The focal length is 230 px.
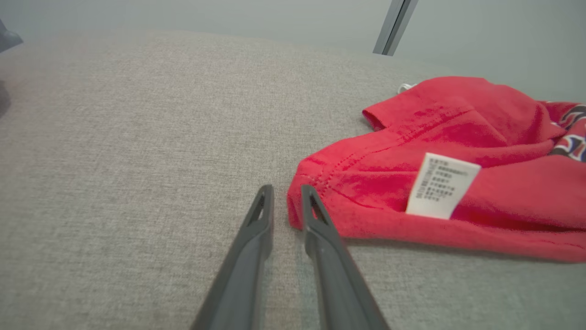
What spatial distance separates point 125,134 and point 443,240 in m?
0.208

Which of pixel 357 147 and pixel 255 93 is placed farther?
pixel 255 93

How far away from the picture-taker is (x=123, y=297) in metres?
0.097

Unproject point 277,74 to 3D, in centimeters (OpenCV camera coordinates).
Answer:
(-1.5, -8.8, 23.4)

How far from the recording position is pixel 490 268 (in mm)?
126

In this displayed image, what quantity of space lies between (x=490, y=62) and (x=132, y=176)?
865 millimetres

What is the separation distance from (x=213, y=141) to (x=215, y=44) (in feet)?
0.594

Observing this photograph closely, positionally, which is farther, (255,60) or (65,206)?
(255,60)

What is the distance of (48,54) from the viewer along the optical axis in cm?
22.8

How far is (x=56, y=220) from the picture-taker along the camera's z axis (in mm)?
113

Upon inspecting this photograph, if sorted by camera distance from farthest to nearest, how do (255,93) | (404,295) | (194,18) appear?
(194,18) → (255,93) → (404,295)

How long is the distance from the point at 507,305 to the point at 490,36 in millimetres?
725

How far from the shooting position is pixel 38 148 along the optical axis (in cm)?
14.0

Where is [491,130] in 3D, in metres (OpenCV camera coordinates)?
(0.146, -0.021, 0.161)

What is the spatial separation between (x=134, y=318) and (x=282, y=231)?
7.5 centimetres

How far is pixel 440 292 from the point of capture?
0.377ft

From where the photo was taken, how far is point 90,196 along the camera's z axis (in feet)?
0.404

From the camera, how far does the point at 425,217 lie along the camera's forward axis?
0.117 meters

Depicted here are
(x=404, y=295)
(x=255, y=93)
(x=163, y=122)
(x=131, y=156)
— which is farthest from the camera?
(x=255, y=93)

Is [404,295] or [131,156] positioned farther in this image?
[131,156]

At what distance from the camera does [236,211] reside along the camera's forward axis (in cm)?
12.8

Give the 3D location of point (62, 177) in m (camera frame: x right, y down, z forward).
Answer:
(-0.136, 0.011, 0.128)

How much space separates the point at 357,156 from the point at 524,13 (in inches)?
29.77
